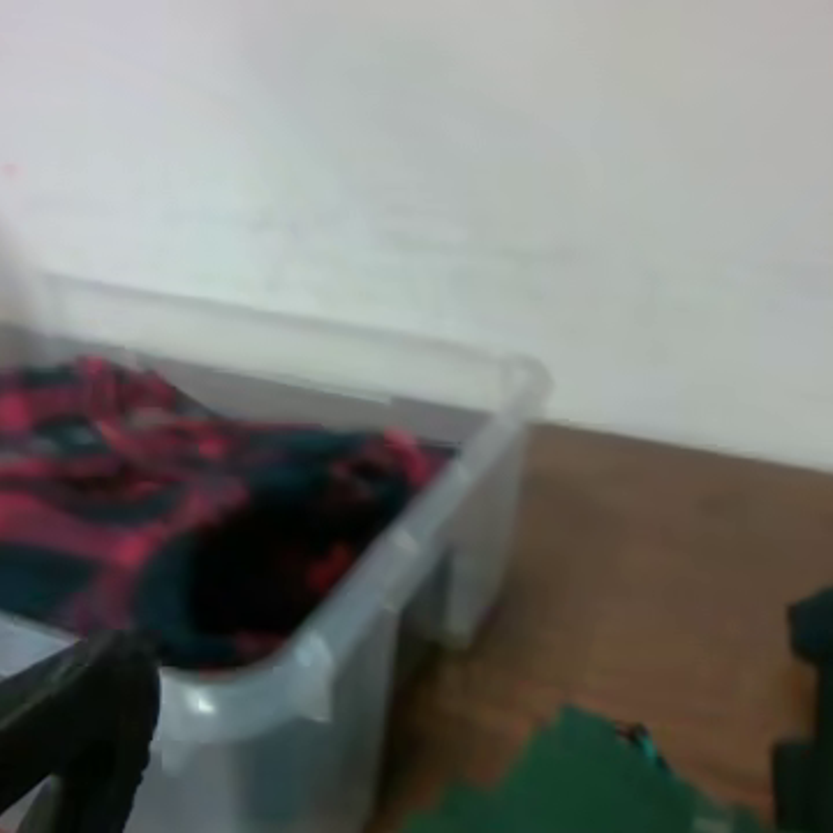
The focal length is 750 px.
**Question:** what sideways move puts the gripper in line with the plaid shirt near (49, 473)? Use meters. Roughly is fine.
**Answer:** 0.20 meters to the left.

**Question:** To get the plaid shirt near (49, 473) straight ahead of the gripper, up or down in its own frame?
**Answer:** In the end effector's frame, pointing straight at the plaid shirt near (49, 473) requires the gripper to move down.

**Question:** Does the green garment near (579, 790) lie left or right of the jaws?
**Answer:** Right!

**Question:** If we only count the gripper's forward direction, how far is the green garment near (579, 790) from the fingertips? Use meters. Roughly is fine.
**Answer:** Close to 0.10 meters.

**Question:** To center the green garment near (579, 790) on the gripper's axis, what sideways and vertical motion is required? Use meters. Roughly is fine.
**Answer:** You'd move 0.02 meters to the right and 0.15 meters down.

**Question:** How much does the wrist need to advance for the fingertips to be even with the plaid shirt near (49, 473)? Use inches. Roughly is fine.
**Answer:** About 8 inches, forward only.

